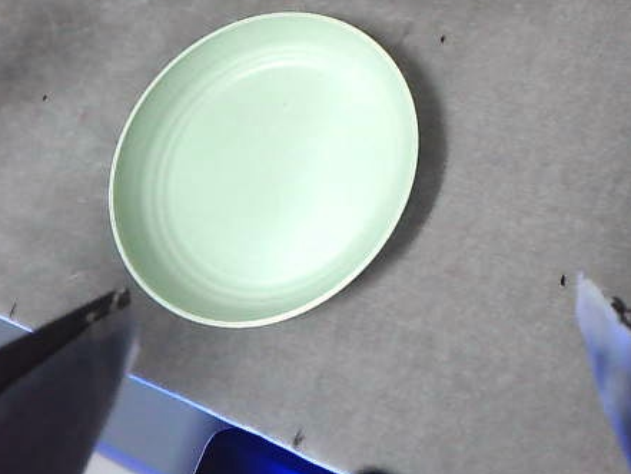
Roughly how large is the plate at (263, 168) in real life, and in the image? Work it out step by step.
Physical size ≈ 19.6 cm
Opposite edges: (162, 304), (364, 35)
Size in the image = sqrt((364 - 162)^2 + (304 - 35)^2) = 336 px
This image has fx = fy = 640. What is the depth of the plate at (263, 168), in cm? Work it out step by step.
Depth = focal length * physical size / size in the image = 640 * 19.6 / 336 = 37.3 cm
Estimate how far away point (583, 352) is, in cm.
31.9
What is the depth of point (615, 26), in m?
0.370
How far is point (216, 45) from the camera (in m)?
0.421
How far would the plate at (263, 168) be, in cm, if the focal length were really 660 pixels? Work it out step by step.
Depth = focal length * physical size / size in the image = 660 * 19.6 / 336 = 38.5 cm
